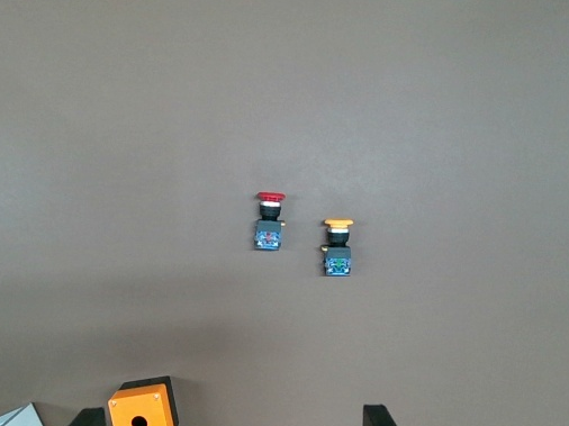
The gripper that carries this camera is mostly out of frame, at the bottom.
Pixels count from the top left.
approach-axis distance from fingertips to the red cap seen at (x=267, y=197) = 43.5 centimeters
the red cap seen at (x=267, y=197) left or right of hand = Right
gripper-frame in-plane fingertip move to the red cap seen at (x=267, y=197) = 2.0 centimeters right, then 8.9 centimeters up
